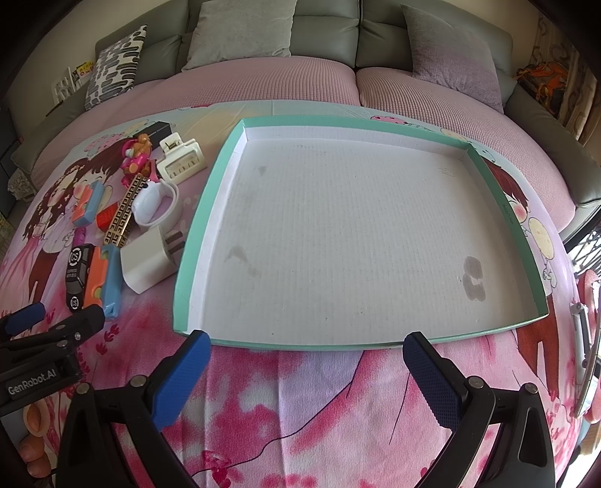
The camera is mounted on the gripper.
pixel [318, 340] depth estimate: 14.1 centimeters
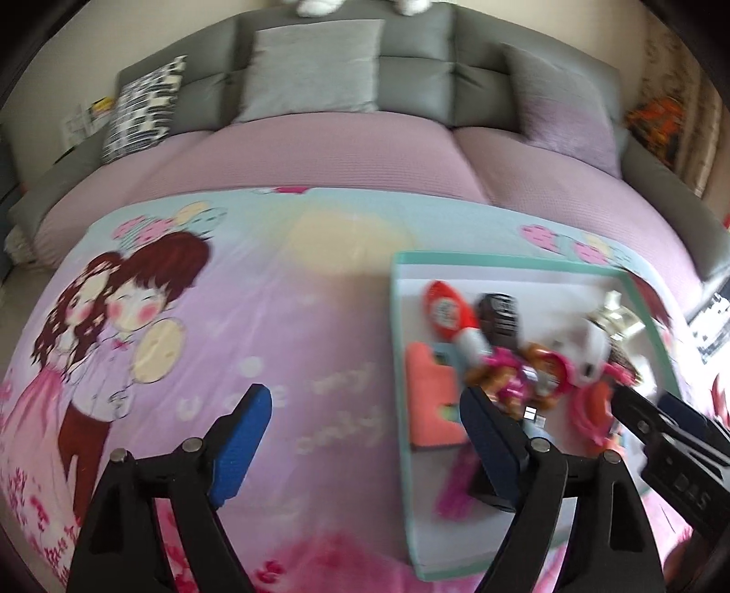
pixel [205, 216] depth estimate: 30.8 centimeters
